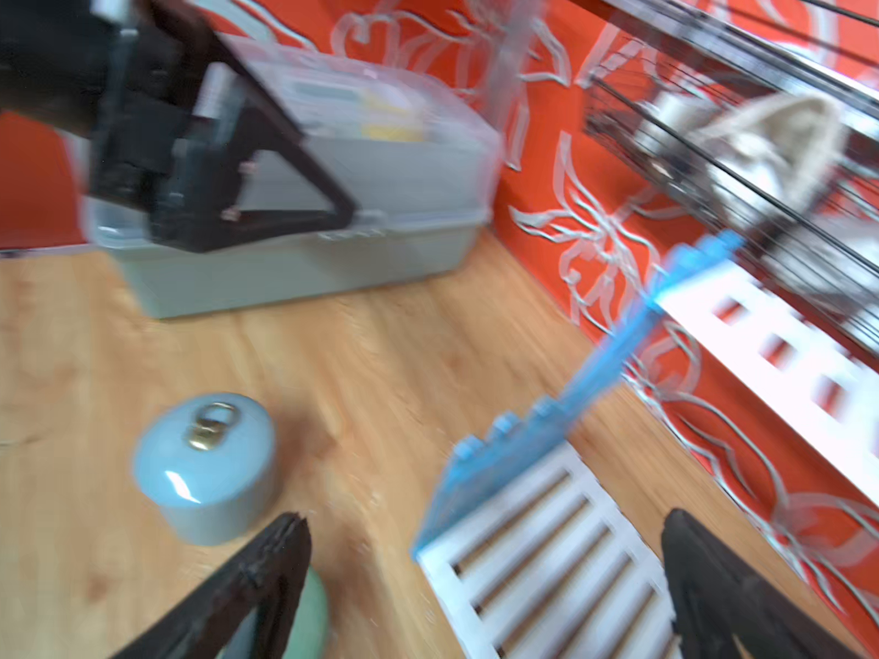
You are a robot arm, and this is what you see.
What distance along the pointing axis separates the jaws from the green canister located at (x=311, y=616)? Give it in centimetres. 5.9 centimetres
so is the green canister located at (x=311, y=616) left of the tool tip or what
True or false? true
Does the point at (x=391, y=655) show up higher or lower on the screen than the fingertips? lower
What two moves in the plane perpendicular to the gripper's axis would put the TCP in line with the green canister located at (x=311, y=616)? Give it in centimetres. left: 10.3 centimetres and down: 15.6 centimetres
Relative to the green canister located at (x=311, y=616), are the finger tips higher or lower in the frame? higher
